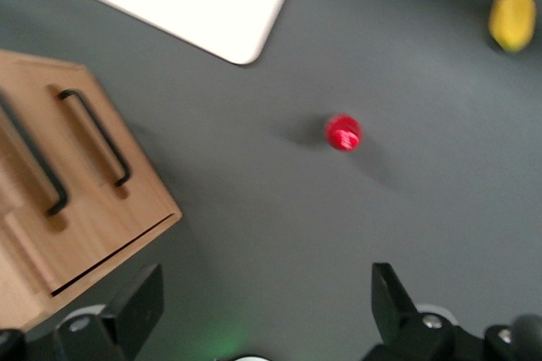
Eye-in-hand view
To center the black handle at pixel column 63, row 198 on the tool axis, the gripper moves 24.7 cm to the left and 3.7 cm down.
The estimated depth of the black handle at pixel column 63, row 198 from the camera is 40.4 cm.
